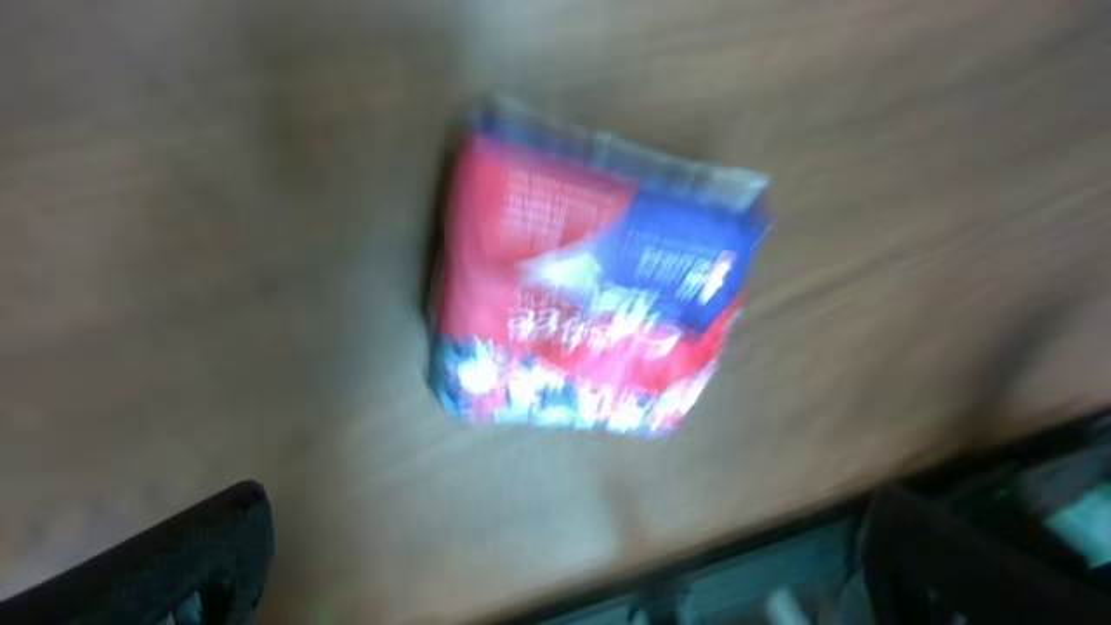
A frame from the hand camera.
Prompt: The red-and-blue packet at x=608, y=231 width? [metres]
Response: 0.130m

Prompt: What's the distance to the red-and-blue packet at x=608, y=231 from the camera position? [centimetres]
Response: 22.1cm

